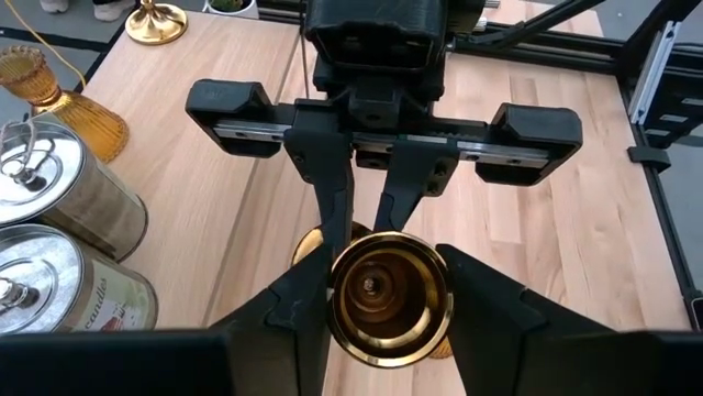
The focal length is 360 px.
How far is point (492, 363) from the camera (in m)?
0.070
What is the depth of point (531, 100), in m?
0.593
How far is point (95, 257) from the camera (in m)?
0.207
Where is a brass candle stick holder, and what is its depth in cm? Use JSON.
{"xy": [157, 23], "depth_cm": 40.4}
